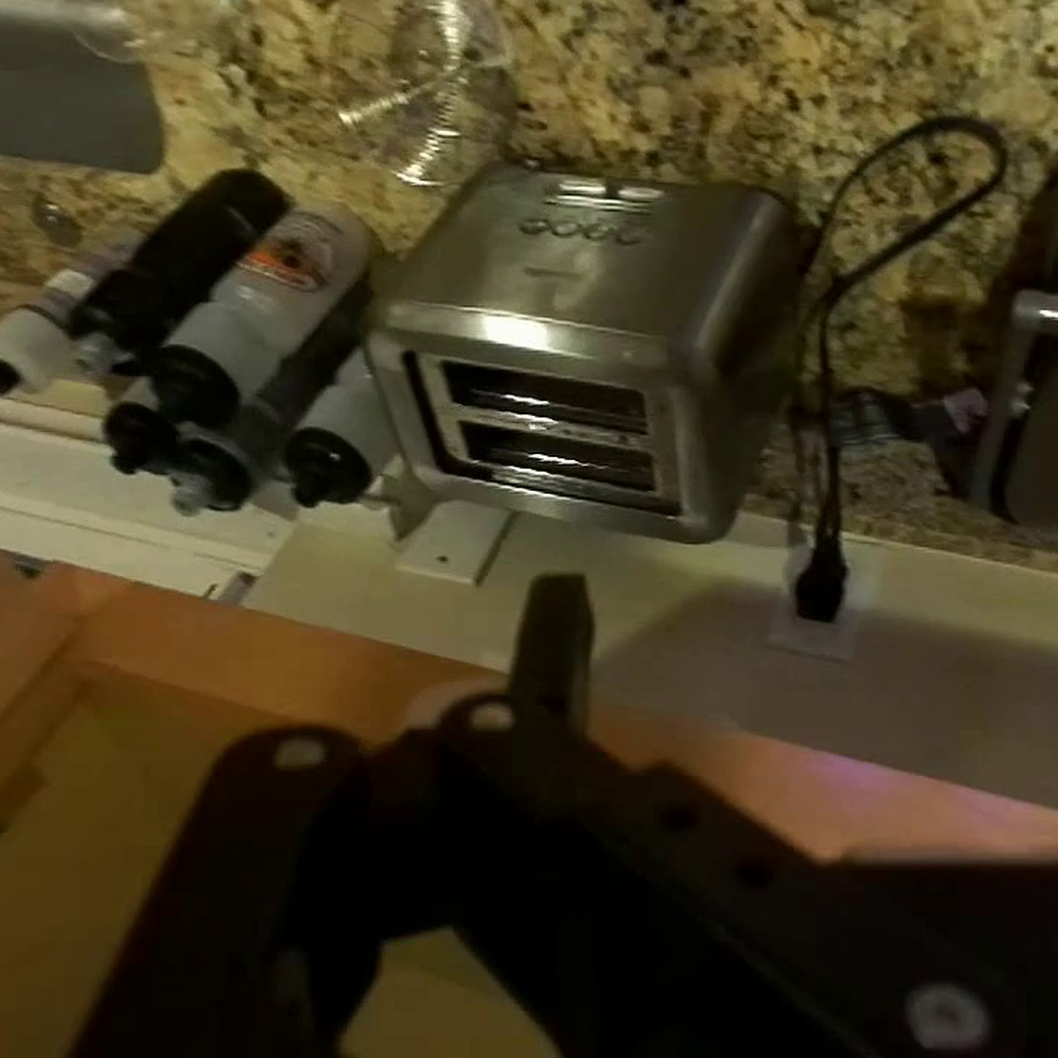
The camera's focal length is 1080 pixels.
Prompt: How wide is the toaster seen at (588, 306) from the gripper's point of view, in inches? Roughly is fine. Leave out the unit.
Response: 12

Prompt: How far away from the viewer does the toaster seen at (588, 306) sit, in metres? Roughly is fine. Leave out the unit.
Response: 0.69

